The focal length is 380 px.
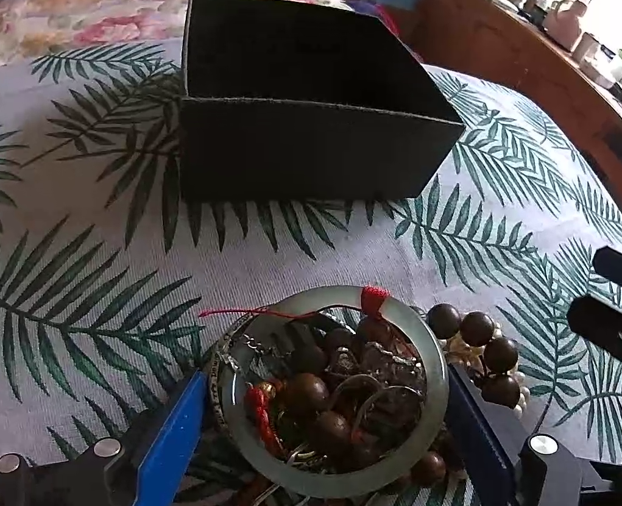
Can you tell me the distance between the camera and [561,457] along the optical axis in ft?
0.196

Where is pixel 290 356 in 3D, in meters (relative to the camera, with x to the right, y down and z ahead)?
(-0.007, 0.035, 0.122)

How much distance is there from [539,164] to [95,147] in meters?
0.337

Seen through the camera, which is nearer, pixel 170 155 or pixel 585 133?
pixel 170 155

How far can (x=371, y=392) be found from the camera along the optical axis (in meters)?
0.113

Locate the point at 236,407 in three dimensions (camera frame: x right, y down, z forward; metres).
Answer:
(-0.023, 0.047, 0.107)

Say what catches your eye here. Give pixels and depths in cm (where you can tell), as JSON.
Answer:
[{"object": "pale green bangle", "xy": [335, 477]}, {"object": "table", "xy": [21, 249], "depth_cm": 13.0}, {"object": "open black box", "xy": [307, 127], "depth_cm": 14.3}]

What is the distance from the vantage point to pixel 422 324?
0.116 m

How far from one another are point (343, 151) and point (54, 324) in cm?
14.0

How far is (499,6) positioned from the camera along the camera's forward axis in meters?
1.183

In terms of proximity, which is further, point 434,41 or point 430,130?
point 434,41

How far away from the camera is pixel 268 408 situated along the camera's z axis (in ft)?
0.353

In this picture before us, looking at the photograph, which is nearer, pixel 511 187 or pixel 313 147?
pixel 313 147

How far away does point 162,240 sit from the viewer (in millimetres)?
152

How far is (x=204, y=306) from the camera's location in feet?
0.464

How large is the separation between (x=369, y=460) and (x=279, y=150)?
120 millimetres

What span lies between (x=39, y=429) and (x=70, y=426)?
0.014 m

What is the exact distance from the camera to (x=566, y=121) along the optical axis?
1.049 metres
